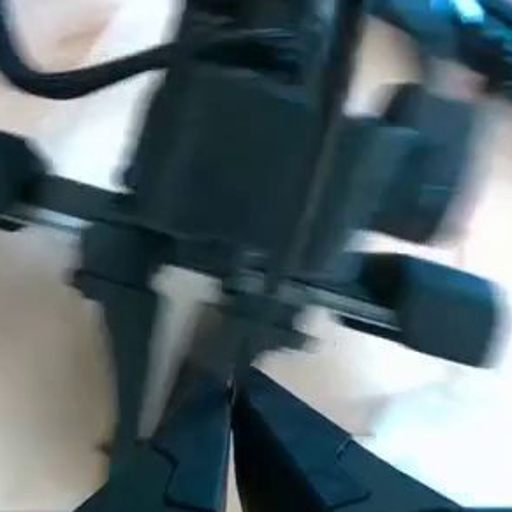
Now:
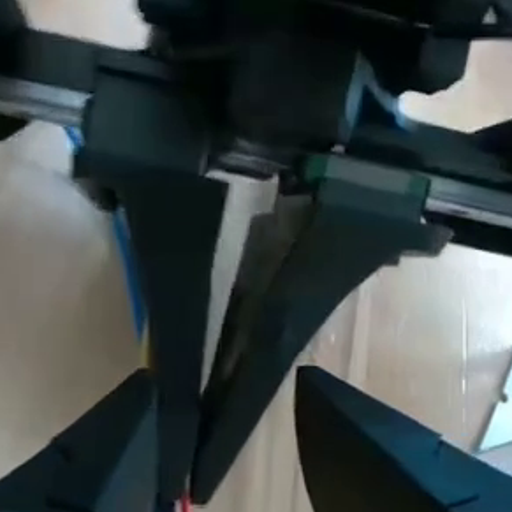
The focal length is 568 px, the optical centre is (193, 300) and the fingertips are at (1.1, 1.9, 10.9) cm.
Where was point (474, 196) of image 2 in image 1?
[341, 302]
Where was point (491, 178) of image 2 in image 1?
[354, 292]
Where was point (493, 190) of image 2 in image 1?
[354, 299]
